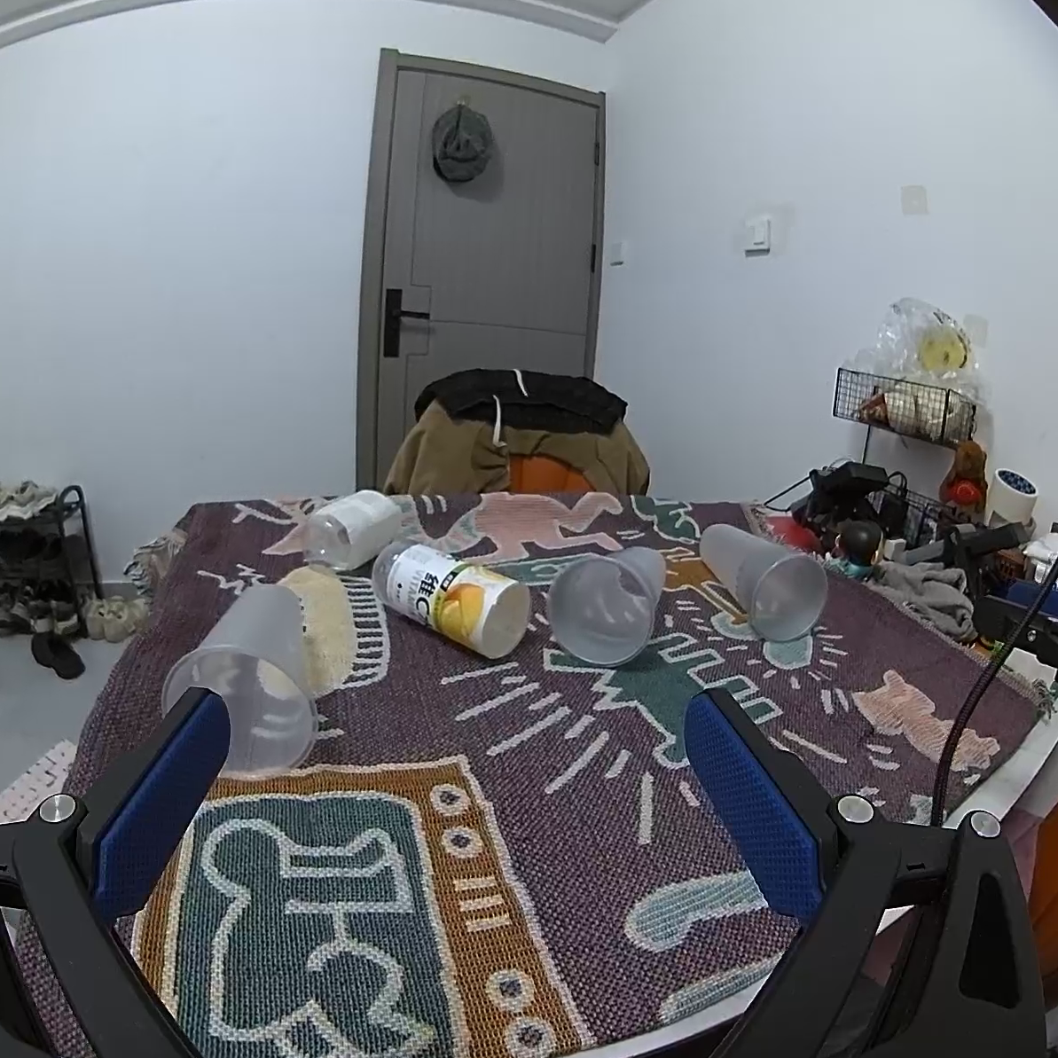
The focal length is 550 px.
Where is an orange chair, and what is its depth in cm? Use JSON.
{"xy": [550, 477], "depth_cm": 130.0}
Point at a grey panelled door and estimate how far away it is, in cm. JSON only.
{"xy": [494, 270], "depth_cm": 179.1}
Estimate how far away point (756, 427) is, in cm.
122.0
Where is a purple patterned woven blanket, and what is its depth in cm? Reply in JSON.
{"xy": [591, 803], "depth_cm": 27.7}
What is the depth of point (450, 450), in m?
1.24
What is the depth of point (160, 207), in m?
1.40
